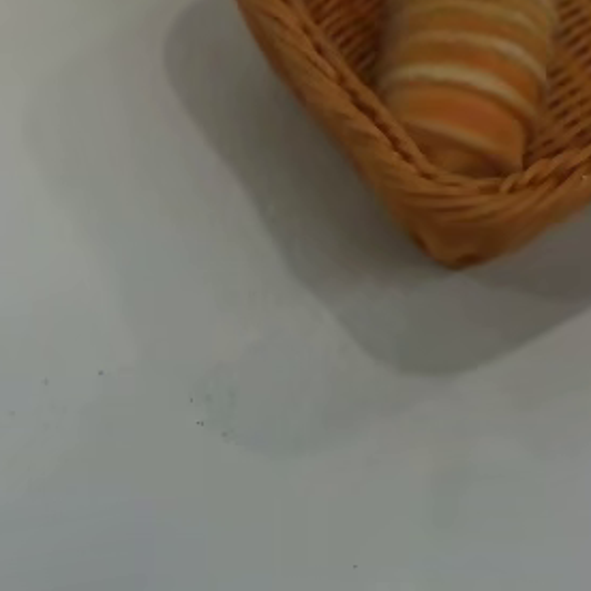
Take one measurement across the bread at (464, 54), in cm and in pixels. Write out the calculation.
True size: about 5.8 cm
Edge pixels: (385, 44), (546, 66)
Apparent size = sqrt((546 - 385)^2 + (66 - 44)^2) = 162 px
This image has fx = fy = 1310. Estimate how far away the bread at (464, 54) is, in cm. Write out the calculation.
Depth = focal length * true size / apparent size = 1310 * 5.8 / 162 = 46.9 cm
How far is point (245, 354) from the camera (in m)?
0.463
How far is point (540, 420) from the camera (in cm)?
45.3
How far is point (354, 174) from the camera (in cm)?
50.4
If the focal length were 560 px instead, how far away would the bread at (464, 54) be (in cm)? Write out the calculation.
Depth = focal length * true size / apparent size = 560 * 5.8 / 162 = 20.0 cm
